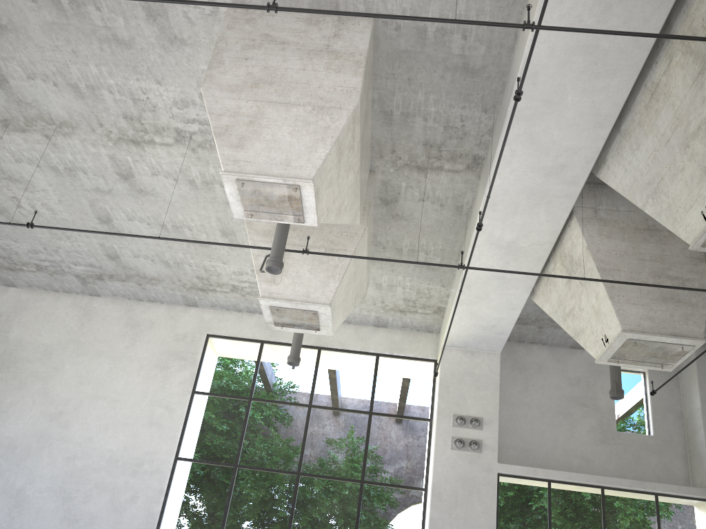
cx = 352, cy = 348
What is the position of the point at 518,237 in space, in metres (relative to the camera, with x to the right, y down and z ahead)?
(2.84, -1.92, 10.40)

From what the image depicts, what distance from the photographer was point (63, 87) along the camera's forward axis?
967cm

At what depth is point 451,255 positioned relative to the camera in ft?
40.7

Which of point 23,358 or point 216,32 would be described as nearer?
point 216,32

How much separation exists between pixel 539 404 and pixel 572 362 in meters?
1.48

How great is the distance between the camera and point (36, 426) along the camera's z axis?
14623mm

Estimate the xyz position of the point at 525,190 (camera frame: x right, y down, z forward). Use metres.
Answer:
(2.65, -2.44, 9.34)

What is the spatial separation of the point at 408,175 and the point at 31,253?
9.63m

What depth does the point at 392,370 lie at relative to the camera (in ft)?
101

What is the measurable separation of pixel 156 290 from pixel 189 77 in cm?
727

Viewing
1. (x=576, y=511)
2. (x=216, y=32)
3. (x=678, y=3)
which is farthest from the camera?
(x=576, y=511)

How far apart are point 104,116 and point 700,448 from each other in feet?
45.7

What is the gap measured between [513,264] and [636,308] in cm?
265

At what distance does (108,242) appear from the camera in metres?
13.7

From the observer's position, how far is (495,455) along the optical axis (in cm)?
1339

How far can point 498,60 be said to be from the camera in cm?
823

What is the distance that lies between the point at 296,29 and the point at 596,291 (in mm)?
5801

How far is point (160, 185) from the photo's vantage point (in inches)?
456

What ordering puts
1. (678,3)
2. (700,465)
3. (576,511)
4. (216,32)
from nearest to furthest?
(678,3)
(216,32)
(700,465)
(576,511)

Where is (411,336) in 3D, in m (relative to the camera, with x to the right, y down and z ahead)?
(1.50, -0.31, 15.57)

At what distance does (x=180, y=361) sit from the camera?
15323mm

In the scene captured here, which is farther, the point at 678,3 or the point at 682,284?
the point at 682,284

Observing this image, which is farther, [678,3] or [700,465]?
[700,465]
